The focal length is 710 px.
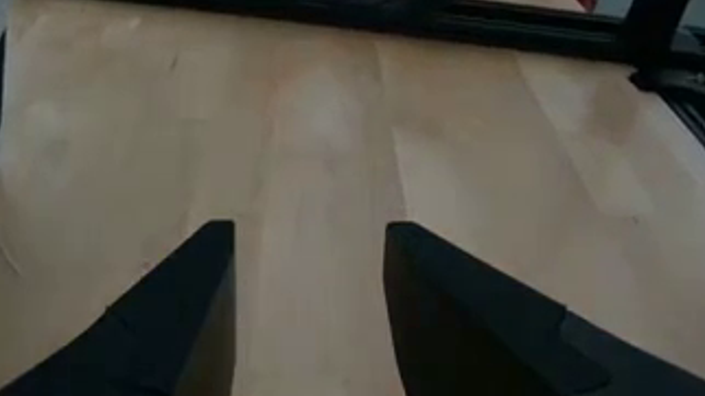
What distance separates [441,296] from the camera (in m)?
0.09

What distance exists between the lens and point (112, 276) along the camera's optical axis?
0.36 m

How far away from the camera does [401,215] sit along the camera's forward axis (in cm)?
44.8

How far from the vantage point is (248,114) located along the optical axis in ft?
1.67

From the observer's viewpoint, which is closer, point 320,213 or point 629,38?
point 320,213

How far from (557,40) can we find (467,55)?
0.304 feet

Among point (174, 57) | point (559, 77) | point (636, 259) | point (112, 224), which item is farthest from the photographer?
point (559, 77)

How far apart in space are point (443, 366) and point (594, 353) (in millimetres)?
21

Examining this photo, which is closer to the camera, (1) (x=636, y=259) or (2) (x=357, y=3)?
(1) (x=636, y=259)

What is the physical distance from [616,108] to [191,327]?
23.82 inches

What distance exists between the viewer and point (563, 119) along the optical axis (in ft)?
1.94

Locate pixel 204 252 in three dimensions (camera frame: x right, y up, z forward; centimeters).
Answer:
(-1.9, -0.7, 9.2)

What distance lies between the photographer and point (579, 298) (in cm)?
41.7

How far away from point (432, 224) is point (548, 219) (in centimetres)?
8.0

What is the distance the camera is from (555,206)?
48.6 centimetres

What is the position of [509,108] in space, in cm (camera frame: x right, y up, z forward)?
(12.4, 7.3, 58.9)

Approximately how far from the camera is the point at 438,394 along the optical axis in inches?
3.52

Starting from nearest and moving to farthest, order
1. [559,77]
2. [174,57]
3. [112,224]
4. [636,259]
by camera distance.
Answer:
1. [112,224]
2. [636,259]
3. [174,57]
4. [559,77]

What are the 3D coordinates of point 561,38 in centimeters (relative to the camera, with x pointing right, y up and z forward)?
(19.4, 15.2, 69.1)

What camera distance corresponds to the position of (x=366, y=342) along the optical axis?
0.36 m

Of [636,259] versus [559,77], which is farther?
[559,77]

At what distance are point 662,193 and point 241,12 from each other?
0.38 m

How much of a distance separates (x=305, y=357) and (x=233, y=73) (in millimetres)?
287
